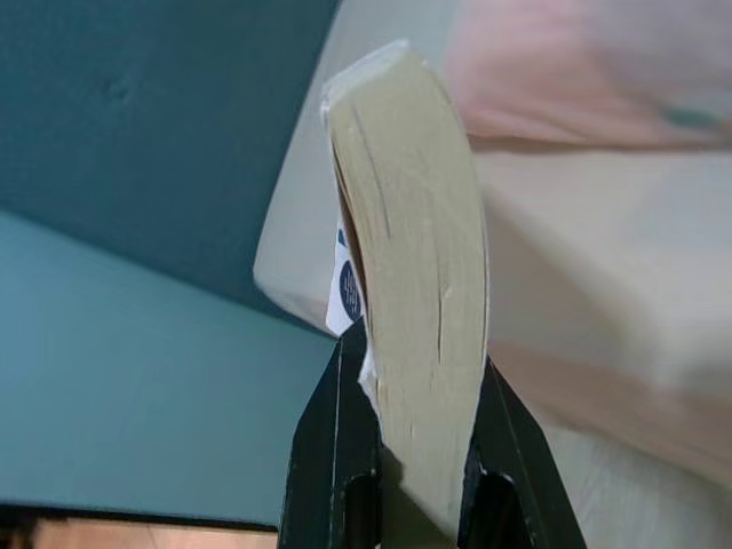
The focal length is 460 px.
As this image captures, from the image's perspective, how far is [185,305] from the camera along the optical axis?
91.3cm

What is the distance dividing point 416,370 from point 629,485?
26.96 inches

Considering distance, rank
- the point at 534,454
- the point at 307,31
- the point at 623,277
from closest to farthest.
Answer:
the point at 534,454 → the point at 623,277 → the point at 307,31

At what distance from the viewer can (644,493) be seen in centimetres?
58.6

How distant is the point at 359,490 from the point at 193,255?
2.738 feet

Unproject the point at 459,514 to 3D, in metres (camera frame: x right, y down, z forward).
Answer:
(0.014, 0.036, 0.067)

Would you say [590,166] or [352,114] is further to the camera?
[590,166]

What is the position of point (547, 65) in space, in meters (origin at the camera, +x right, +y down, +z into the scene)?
(0.094, -0.104, 0.239)

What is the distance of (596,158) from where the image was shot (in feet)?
0.899

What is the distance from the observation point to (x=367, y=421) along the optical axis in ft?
0.228

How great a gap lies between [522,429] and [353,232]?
39 mm

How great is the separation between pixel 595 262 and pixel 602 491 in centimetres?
51.3

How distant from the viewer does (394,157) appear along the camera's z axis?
69 mm

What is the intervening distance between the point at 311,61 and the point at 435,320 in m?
0.975

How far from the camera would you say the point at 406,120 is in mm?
70

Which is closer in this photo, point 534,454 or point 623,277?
point 534,454

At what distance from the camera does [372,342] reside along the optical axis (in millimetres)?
68

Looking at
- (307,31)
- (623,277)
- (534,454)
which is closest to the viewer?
(534,454)

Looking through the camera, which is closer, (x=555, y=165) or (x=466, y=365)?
(x=466, y=365)

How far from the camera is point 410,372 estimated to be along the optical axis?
67 mm

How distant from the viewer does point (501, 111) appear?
11.05 inches

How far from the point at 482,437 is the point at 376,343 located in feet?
0.068

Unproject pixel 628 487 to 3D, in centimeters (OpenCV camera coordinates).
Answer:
(34.2, 28.7, 60.0)
